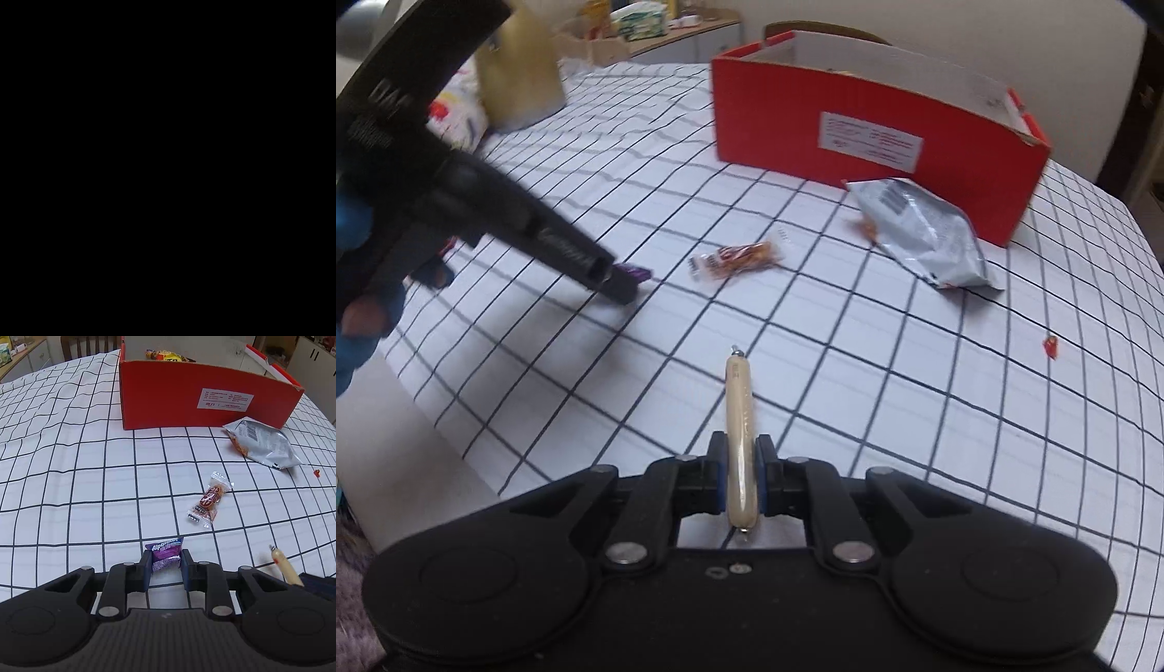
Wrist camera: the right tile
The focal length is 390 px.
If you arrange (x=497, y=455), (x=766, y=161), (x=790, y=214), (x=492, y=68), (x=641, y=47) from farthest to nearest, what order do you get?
1. (x=641, y=47)
2. (x=492, y=68)
3. (x=766, y=161)
4. (x=790, y=214)
5. (x=497, y=455)

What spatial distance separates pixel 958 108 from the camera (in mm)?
196

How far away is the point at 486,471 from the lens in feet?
0.572

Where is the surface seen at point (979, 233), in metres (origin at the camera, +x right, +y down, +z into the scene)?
(0.201, -0.101, 0.269)

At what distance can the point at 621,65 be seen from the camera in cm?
60.1

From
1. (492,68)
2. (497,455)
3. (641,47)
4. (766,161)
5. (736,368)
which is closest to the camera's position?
(736,368)

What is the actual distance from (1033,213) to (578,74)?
0.847 metres

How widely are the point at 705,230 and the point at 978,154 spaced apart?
0.709ft

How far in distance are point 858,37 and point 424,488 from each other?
1289 millimetres

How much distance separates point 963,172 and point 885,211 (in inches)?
3.08

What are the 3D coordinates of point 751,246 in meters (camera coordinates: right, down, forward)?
(0.006, -0.068, 0.244)

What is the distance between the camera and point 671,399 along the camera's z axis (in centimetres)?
20.0

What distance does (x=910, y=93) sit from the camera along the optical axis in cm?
20.6

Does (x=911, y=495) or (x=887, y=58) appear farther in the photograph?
(x=887, y=58)

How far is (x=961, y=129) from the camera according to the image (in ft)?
0.682

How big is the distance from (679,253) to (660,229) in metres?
0.035

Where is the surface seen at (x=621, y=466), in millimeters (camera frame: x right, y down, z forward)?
(-60, 57, 179)

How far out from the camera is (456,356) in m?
0.219

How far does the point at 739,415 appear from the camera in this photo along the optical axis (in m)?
0.137

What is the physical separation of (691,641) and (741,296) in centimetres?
21.3

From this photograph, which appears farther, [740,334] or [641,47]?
[641,47]

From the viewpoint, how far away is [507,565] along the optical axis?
0.046 m

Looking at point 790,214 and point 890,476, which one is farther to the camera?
point 790,214
